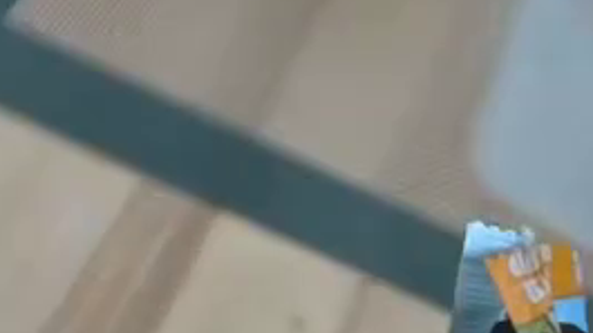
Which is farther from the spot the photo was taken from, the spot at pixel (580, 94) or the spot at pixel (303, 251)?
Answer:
The spot at pixel (580, 94).
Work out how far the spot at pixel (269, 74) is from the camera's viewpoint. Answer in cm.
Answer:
Approx. 23.1cm.
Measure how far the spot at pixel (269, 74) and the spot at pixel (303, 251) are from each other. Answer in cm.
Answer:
Approx. 5.8cm.
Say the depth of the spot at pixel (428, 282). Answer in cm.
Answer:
Approx. 20.5cm.
